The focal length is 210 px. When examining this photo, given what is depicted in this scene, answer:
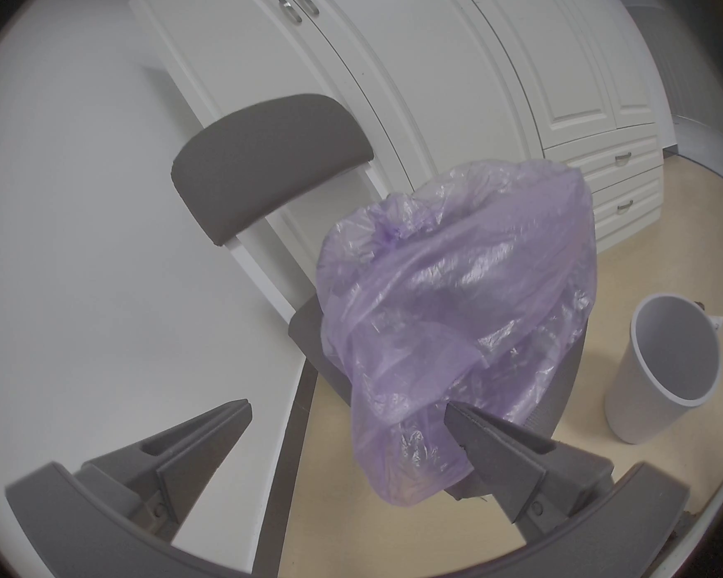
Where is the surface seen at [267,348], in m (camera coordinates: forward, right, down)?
(0.663, -0.316, 0.201)

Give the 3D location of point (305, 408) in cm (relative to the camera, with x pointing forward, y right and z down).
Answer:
(68.7, -19.9, 43.1)

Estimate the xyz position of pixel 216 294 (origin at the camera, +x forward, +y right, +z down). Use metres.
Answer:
(0.558, -0.431, 0.013)

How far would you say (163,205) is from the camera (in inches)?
17.95

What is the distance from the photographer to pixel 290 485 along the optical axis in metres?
0.468

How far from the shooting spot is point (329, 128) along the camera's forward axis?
1.231 ft

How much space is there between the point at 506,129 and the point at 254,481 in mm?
1119

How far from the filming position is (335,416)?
0.645 metres

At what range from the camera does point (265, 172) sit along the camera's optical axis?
31.4 centimetres

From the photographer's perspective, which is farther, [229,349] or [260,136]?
[229,349]

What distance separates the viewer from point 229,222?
0.294 meters

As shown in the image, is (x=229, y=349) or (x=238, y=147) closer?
(x=238, y=147)

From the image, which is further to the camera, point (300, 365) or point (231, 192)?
point (300, 365)

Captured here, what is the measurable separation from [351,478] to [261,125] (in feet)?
2.724

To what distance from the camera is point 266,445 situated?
48.7 cm

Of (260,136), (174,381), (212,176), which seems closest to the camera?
(212,176)

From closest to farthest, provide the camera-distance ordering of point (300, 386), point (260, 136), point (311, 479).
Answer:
point (260, 136) < point (311, 479) < point (300, 386)

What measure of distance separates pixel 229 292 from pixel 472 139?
814 mm

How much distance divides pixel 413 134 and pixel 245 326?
0.720m

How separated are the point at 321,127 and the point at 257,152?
14.8cm

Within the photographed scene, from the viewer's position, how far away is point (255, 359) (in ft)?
1.979

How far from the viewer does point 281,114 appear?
0.323 m

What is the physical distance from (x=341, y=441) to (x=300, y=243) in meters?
0.612
